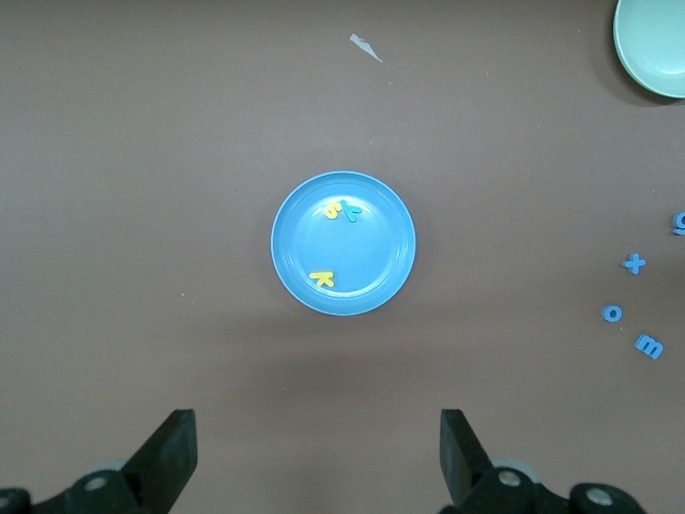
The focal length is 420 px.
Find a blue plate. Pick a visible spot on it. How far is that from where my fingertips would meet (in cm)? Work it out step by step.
Where the fingertips would meet: at (319, 418), depth ~ 16.4 cm
Blue plate: at (344, 236), depth ~ 58.3 cm
Forward = object depth - fingertip depth = 58.3 - 16.4 = 41.9 cm
Right of the fingertips ~ 0.8 cm
Down from the fingertips ~ -9.8 cm
Distance = sqrt(forward**2 + right**2 + down**2) = sqrt(41.9**2 + 0.8**2 + (-9.8)**2) = 43.0 cm
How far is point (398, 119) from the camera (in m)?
0.57
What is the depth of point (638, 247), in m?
0.60
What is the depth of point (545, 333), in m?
0.61
